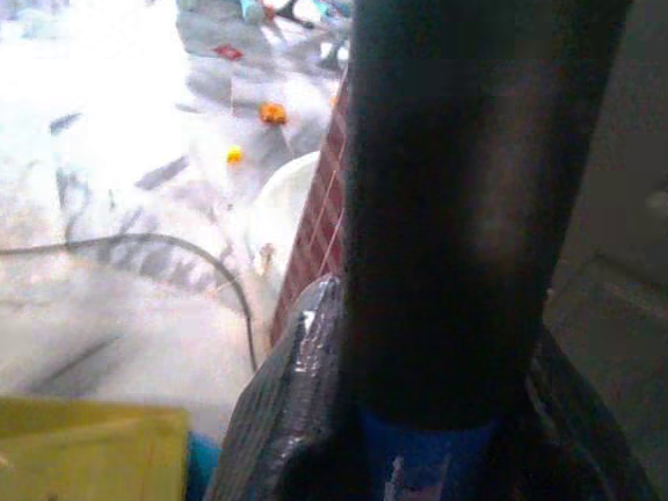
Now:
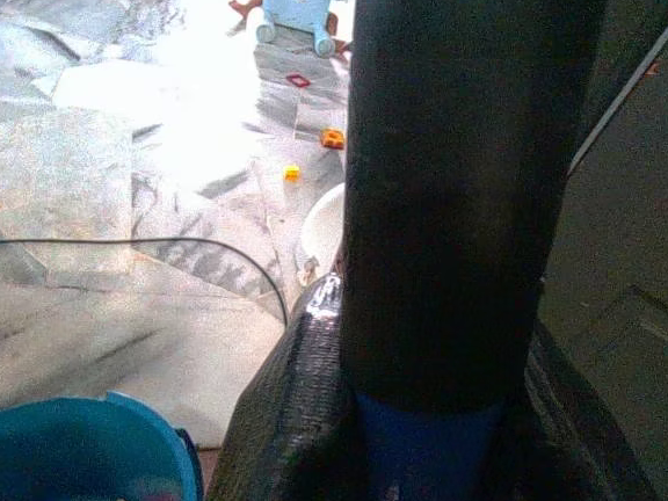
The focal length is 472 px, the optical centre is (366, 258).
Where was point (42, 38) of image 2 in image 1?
out of view
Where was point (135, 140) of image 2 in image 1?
[54, 132]
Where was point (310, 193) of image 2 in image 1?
[256, 174]
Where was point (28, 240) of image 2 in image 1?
out of view
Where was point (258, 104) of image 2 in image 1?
[187, 82]
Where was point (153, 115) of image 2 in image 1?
[71, 102]
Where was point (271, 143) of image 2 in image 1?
[208, 123]
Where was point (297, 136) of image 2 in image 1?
[234, 113]
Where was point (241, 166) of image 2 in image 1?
[178, 151]
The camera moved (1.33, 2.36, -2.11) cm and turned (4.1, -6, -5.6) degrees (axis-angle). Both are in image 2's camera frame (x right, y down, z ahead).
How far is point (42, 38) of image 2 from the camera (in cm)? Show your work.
Match in image 1: out of view, so can't triangulate
Depth ~ 131.8 cm
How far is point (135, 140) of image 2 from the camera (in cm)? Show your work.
Match in image 1: (54, 132)
Lens distortion: small
Without the rotation = (54, 132) rotated by (-4.1, 6, 5.6) degrees = (136, 149)
Parallax in y = 149 - 140 = 9 px, too small to triangulate
Depth ~ 113.8 cm
